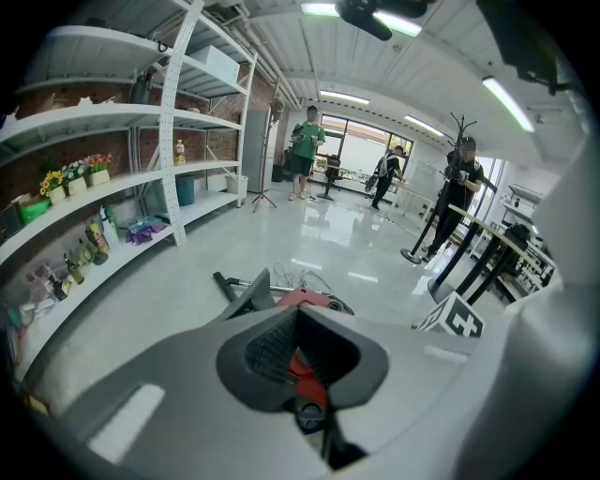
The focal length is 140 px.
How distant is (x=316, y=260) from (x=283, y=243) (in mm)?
332

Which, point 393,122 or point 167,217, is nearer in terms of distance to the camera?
point 167,217

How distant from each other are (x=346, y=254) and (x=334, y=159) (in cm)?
414.8

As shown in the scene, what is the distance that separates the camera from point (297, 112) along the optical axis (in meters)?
3.787

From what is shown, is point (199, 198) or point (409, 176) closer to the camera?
point (199, 198)

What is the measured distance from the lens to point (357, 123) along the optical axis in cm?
369.1

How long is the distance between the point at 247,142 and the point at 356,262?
7.938 ft

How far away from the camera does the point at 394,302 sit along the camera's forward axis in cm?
83.6

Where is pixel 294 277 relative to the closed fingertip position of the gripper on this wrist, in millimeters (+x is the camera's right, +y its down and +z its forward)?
(-36, 186, 812)

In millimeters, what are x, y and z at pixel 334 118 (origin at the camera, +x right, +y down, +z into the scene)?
(1184, -4138, 3841)

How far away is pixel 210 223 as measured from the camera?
1.310 meters

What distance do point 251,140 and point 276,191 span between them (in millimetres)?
1074

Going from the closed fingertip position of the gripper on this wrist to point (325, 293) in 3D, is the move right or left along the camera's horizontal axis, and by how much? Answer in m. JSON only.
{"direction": "right", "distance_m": 0.151}

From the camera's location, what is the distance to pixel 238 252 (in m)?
1.024

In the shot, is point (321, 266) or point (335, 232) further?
point (335, 232)

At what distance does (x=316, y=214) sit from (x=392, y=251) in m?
1.134

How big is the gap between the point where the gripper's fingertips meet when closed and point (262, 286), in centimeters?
27.5

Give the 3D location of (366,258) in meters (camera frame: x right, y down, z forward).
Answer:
(0.630, 0.163, 1.258)

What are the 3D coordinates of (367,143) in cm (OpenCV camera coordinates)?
(228.9, -323.8, 391.2)

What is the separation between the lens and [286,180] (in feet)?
13.278

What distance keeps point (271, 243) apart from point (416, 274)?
144.5 cm

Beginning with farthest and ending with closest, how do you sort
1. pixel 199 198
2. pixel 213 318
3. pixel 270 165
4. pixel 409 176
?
pixel 409 176, pixel 270 165, pixel 199 198, pixel 213 318

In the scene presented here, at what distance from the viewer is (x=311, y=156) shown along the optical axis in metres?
2.151

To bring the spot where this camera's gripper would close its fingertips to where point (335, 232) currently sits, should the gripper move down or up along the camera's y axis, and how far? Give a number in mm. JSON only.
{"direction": "up", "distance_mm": 159}

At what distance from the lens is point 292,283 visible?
34.13 inches

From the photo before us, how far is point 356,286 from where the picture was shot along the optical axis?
0.930m

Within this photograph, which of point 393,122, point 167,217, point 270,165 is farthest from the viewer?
point 393,122
